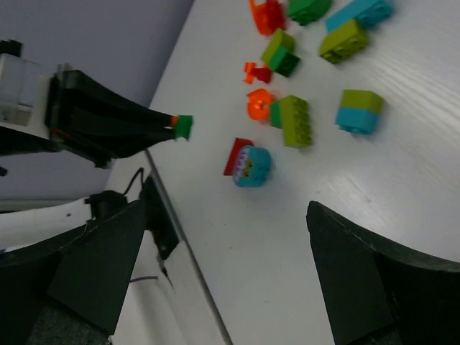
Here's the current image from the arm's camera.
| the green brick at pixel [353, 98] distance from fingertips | 0.215 m |
